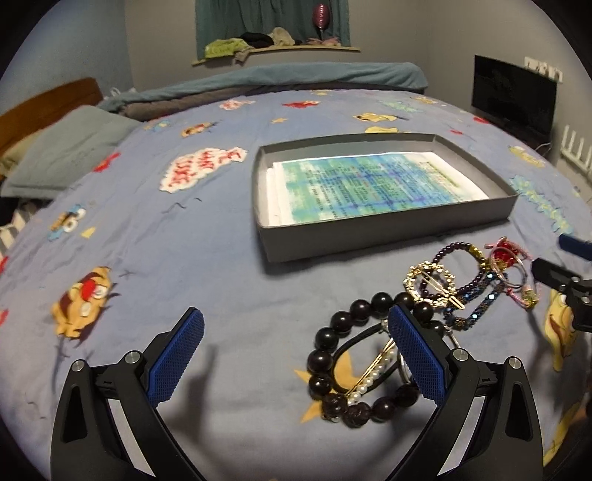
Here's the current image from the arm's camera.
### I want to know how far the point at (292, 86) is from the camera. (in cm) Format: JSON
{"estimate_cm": 92.1}

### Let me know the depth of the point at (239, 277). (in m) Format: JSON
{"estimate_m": 0.177}

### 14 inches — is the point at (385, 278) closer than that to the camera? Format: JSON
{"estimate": true}

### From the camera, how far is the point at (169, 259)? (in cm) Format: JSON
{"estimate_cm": 19.7}

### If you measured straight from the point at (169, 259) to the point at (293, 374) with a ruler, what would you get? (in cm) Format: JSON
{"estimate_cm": 15.7}

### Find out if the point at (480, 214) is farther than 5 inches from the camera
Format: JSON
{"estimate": true}

